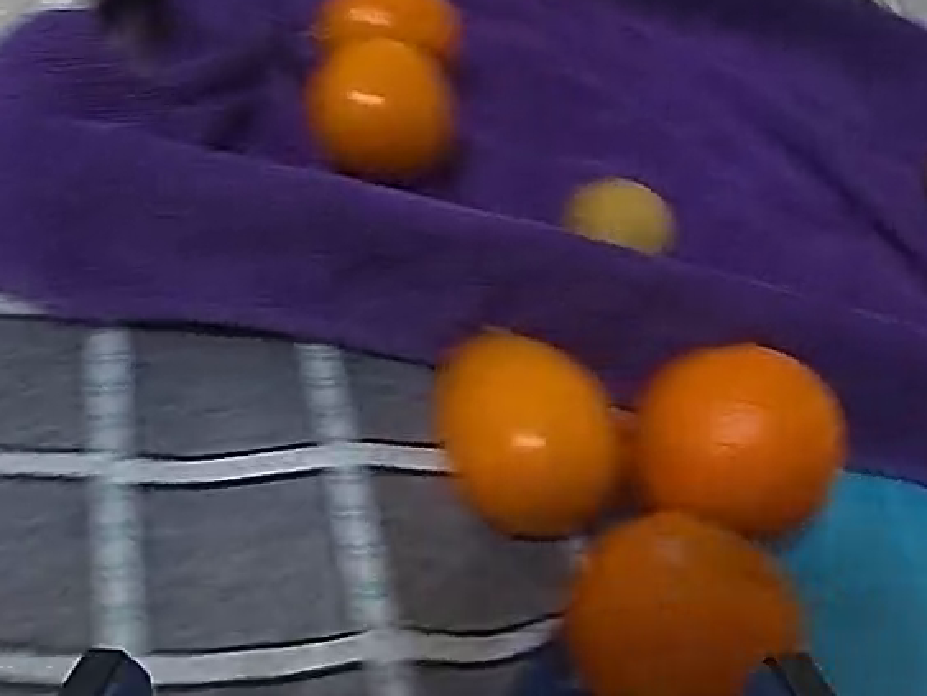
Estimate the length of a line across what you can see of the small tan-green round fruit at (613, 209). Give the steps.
True size ≈ 2.5 cm
Edges: (571, 198), (674, 226)
Apparent size = √((674 - 571)² + (226 - 198)²) = 107 px
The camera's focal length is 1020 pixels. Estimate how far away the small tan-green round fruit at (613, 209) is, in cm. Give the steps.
Depth = focal length × true size / apparent size = 1020 × 2.5 / 107 = 23.8 cm
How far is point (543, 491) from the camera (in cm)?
17.0
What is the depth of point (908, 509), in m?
0.22
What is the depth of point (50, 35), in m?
0.18
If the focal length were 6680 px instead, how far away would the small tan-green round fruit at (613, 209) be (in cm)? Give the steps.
Depth = focal length × true size / apparent size = 6680 × 2.5 / 107 = 156.1 cm
